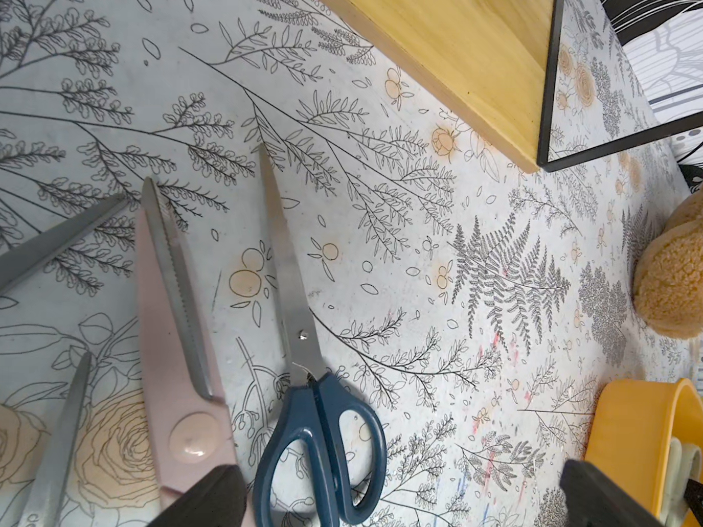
Question: what's the side-to-side gap from the fingers to the blue-handled scissors
(in cm)
Answer: left: 3.5 centimeters

Question: Calculate the gripper-frame translation, excluding approach, that aligns the gripper with the long grey blade at (170, 255). (in cm)
Answer: left: 8.1 centimeters and up: 4.0 centimeters

Question: the move, not forward, that aims the claw at the cloth at (74, 85), in cm?
Answer: left: 10.6 centimeters and up: 9.1 centimeters

Question: find the forward offset of the cloth at (74, 85) from the fingertips along the gripper's axis
(in cm)
Answer: 6.8 centimeters

Question: How far does the TCP still need to travel forward to reach the level of the long grey blade at (170, 255), in cm?
Answer: 5.3 centimeters

Question: How far ahead along the tool axis is the blue-handled scissors from the TCP, in cm?
Answer: 5.5 centimeters

